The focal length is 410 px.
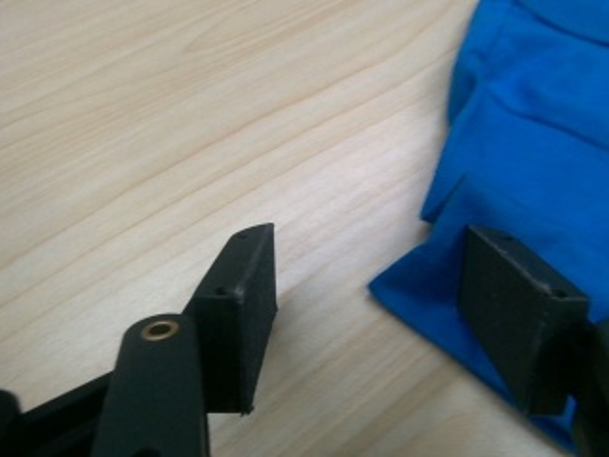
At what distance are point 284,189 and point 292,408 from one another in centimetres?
6.5

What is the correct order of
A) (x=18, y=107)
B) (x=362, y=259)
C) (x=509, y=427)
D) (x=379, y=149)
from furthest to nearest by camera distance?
(x=18, y=107) > (x=379, y=149) > (x=362, y=259) > (x=509, y=427)

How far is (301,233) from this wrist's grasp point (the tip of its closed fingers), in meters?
0.02

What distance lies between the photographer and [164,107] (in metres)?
0.15

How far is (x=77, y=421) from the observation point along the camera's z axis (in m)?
0.06

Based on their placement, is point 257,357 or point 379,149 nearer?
point 257,357

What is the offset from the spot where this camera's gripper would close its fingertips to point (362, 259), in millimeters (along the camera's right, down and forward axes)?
(-1, 2, 6)

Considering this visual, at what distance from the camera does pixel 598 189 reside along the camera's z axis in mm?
122

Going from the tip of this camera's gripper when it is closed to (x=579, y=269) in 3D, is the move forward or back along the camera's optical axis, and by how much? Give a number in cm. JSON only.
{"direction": "back", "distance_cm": 1.9}

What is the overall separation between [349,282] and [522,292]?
52 mm

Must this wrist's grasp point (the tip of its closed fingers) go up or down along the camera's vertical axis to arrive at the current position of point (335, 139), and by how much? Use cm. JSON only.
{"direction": "up", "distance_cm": 3.8}

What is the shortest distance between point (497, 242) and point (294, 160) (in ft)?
0.24

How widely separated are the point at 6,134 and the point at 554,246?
178 mm

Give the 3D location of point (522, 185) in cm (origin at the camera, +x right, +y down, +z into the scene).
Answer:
(6.7, -1.3, 12.3)

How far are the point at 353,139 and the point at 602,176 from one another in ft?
0.27

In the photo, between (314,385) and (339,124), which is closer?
(314,385)

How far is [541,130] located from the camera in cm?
13.5

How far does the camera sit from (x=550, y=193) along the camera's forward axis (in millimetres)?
121

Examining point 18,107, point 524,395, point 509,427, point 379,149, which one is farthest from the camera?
point 18,107

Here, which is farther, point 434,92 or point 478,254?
point 434,92

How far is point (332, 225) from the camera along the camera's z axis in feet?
0.41

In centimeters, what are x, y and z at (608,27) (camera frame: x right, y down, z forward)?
(12.4, -8.3, 16.0)

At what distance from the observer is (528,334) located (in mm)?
68

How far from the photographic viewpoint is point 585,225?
0.378 ft

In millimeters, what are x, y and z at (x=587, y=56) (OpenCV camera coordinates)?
(110, -67, 153)

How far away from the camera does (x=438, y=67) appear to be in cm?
15.8

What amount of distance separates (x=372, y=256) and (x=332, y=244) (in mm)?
12
